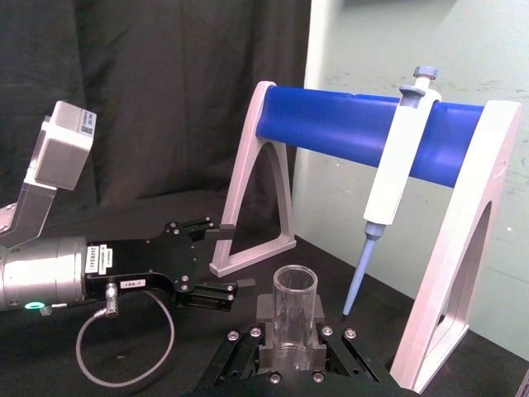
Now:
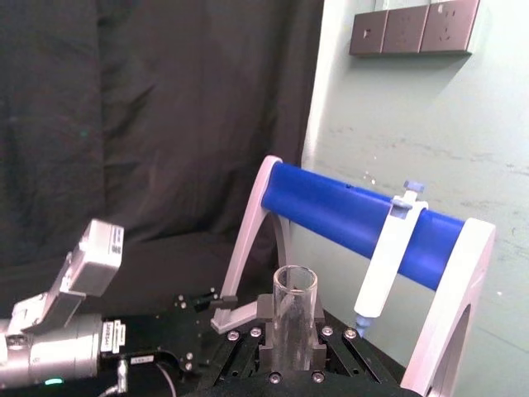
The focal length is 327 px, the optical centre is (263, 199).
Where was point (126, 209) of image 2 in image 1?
[114, 164]
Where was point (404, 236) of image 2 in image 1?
[416, 128]
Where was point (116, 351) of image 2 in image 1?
[103, 272]
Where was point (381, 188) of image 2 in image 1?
hidden
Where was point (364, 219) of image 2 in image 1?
[370, 126]
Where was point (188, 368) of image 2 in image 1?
[184, 289]
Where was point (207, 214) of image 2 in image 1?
[201, 170]
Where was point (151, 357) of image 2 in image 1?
[143, 281]
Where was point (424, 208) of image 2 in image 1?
[437, 100]
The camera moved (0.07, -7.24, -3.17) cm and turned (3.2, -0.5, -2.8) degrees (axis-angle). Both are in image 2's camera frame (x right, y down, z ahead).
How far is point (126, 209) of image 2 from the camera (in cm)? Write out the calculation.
Match in image 1: (114, 164)
Lens distortion: small
Without the rotation = (114, 164) rotated by (-3.2, 0.5, 2.8) degrees = (120, 175)
Disparity in y = 175 - 209 = -34 px
Pixels from centre = 175 - 199 = -24 px
Depth = (focal length × move down - pixels from centre × move ahead) / disparity = (327 × (-7.24) - (-24) × (-3.17)) / (-34) = (-2367.48 - 76.08) / (-34) = -2443.56 / (-34) = 71.9 cm
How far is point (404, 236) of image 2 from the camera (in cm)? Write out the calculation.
Match in image 1: (416, 128)
Lens distortion: small
Without the rotation = (416, 128) rotated by (-3.2, 0.5, 2.8) degrees = (421, 154)
Disparity in y = 154 - 236 = -82 px
Pixels from centre = 154 - 199 = -45 px
Depth = (focal length × move down - pixels from centre × move ahead) / disparity = (327 × (-7.24) - (-45) × (-3.17)) / (-82) = (-2367.48 - 142.65) / (-82) = -2510.13 / (-82) = 30.6 cm
